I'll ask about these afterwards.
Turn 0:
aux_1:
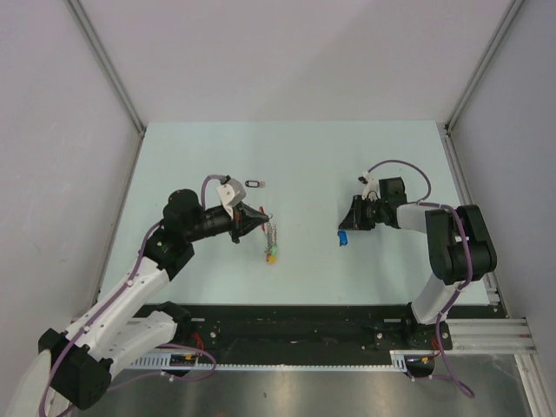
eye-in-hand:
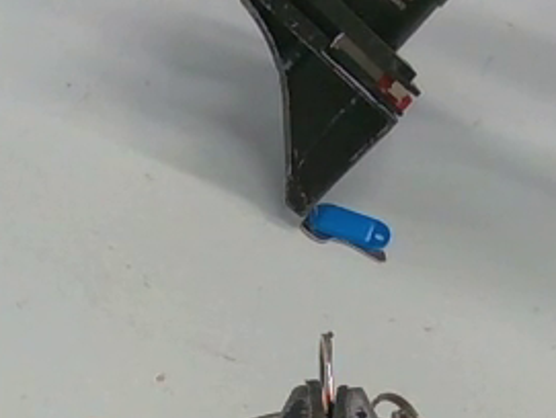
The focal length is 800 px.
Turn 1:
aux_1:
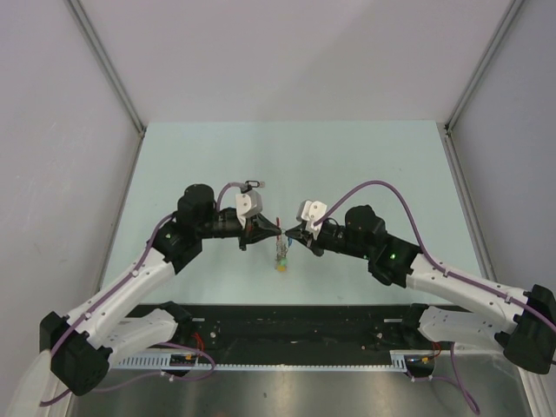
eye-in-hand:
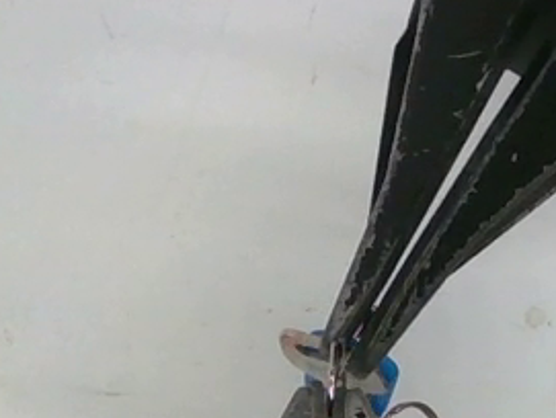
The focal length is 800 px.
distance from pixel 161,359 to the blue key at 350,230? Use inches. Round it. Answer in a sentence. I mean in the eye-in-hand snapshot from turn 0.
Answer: It's about 5 inches.
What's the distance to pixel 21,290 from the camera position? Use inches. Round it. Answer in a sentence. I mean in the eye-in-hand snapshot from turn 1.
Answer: It's 17 inches away.
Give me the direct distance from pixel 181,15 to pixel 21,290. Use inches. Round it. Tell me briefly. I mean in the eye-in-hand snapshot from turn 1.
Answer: Just about 9 inches.
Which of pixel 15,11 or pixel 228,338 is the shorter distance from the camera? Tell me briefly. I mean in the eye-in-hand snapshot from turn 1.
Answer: Pixel 228,338, I think.
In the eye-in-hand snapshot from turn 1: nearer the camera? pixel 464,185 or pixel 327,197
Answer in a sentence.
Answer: The closer one is pixel 464,185.
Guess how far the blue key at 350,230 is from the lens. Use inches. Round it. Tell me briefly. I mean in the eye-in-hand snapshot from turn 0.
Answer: Roughly 18 inches.
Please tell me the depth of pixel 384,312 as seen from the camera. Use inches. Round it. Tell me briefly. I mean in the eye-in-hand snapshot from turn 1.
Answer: Looks like 6 inches.
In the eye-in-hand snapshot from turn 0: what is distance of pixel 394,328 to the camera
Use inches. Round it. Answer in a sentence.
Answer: It's roughly 17 inches from the lens.
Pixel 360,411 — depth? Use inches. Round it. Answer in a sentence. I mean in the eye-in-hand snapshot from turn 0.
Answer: I'd say 5 inches.
